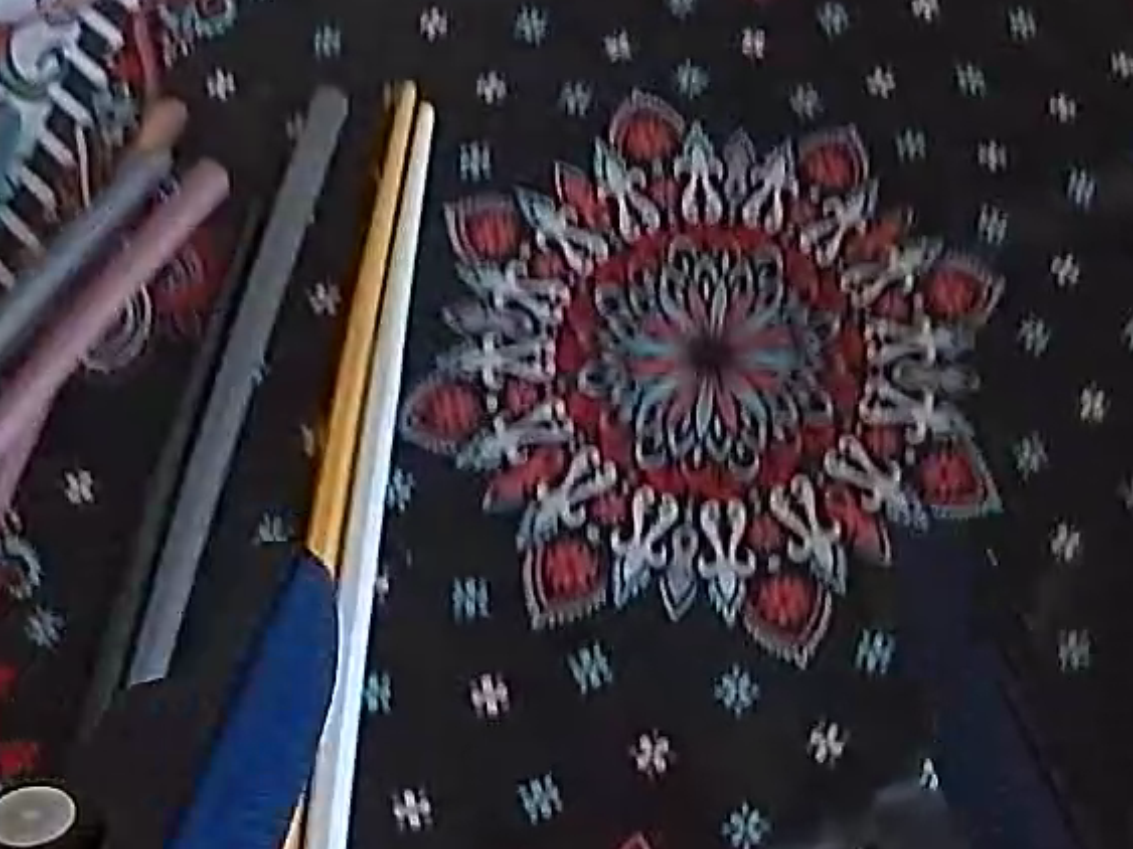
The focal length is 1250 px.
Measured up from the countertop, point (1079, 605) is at 0 millimetres.
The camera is 199 millimetres above the countertop.
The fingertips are 68 millimetres off the countertop.
